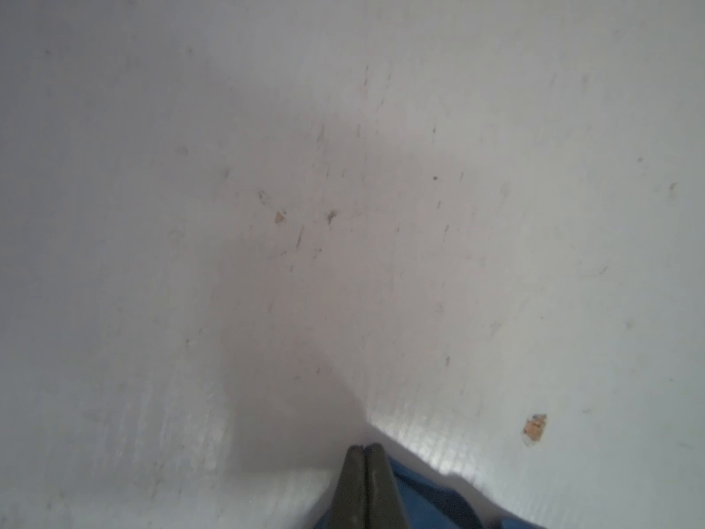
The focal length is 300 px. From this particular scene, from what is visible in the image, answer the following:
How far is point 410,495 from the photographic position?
10.2 cm

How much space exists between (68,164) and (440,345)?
0.400 ft

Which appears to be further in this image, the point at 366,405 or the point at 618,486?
the point at 618,486

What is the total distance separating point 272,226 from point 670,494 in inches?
7.74

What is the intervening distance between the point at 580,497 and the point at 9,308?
204mm

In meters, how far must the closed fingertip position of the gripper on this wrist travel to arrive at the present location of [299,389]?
0.021

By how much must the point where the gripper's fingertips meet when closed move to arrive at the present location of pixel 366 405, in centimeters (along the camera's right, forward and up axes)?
(0.9, 0.7, 0.9)

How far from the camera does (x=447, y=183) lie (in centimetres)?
9.9

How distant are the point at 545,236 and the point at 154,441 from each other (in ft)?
0.469

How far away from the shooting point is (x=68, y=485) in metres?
0.082

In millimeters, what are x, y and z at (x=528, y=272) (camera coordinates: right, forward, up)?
(61, 106, -3)

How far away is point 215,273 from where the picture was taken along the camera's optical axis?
0.284 feet

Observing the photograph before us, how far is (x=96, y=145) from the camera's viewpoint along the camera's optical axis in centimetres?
8.0

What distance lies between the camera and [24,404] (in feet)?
0.257

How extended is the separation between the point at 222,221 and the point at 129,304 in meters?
0.035

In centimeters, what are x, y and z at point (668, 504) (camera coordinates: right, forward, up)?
(13.8, 12.9, -9.8)

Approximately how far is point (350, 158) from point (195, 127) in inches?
1.80

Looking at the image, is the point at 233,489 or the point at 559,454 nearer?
the point at 233,489

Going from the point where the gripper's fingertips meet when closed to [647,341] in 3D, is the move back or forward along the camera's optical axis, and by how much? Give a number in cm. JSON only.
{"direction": "forward", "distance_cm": 2.4}

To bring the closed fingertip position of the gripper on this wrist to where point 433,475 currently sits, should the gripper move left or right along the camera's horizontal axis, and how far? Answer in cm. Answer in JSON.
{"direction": "right", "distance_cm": 3.3}

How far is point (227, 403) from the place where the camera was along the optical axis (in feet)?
0.298

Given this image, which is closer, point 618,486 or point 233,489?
point 233,489

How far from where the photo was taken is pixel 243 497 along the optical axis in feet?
0.310

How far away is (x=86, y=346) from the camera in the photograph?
0.081 m

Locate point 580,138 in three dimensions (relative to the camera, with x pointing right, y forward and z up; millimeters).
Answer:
(78, 107, 41)
